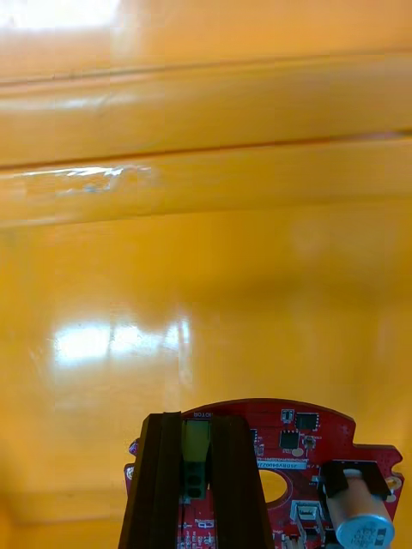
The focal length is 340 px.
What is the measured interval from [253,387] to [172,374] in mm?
51

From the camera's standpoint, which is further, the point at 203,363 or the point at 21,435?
the point at 21,435

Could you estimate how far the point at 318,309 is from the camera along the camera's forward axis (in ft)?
0.595

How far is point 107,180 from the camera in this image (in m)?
0.081

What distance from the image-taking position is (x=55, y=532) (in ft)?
0.873

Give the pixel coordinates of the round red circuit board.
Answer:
(291, 467)

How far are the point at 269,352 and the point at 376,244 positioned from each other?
0.082 meters

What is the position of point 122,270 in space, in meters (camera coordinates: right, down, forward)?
(-0.037, 0.002, 0.165)

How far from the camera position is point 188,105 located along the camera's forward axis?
0.074 meters

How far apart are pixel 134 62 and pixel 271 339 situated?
0.149 meters

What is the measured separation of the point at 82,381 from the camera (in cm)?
19.8

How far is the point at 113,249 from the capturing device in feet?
0.524

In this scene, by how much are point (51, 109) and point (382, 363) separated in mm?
215

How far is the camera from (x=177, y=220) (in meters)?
0.155

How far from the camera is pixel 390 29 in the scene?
0.123 meters

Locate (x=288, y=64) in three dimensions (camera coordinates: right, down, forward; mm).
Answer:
(34, -75, 125)

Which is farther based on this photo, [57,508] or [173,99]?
[57,508]

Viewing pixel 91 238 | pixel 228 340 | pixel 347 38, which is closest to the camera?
pixel 347 38
